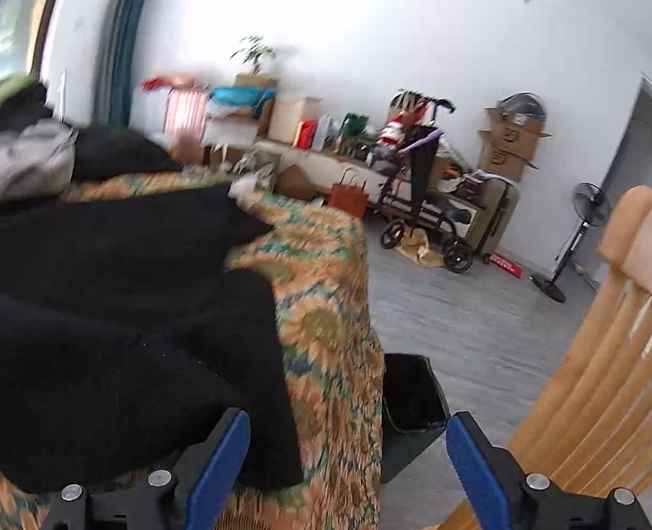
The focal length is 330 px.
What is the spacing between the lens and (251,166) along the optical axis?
2014 millimetres

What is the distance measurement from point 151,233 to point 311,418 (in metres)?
0.22

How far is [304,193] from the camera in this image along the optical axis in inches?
87.09

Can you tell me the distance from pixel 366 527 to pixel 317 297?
10.86 inches

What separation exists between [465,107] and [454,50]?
47.1cm

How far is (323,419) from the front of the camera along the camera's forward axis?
198 millimetres

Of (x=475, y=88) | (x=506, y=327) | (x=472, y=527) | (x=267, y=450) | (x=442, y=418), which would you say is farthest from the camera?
(x=475, y=88)

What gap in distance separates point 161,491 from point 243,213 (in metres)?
0.34

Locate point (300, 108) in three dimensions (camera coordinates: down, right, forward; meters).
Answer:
(-1.077, -0.181, 2.066)

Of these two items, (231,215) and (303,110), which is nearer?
(231,215)

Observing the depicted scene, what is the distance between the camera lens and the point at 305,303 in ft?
0.95

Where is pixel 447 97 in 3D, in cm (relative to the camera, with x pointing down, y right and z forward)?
(-129.9, 87.2, 213.4)

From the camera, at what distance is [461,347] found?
138.7cm

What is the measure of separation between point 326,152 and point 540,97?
174.9 cm

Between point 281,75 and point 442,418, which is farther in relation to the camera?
point 281,75

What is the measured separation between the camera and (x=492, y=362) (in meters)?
1.35

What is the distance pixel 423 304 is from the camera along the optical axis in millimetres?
1610

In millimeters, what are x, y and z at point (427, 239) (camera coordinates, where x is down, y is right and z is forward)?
(-182, 665, 2114)

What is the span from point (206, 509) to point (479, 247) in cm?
251.4

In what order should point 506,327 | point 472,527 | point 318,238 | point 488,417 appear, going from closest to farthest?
1. point 472,527
2. point 318,238
3. point 488,417
4. point 506,327

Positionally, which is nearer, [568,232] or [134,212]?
[134,212]

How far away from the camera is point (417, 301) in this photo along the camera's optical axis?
161.6 cm

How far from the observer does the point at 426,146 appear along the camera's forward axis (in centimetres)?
167.8
